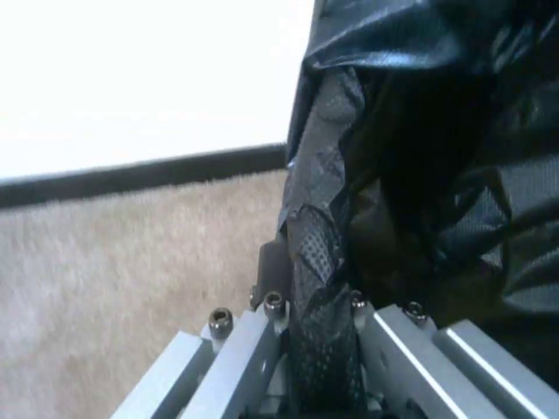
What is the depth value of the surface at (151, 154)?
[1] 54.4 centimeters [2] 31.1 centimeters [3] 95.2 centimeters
[1]
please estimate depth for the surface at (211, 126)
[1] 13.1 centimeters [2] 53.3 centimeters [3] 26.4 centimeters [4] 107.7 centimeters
[2]
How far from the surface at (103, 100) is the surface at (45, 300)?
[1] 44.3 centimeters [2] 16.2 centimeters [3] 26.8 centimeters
[3]
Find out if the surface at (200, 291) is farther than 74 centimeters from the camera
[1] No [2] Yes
[1]
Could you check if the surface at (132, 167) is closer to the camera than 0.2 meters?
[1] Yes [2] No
[2]
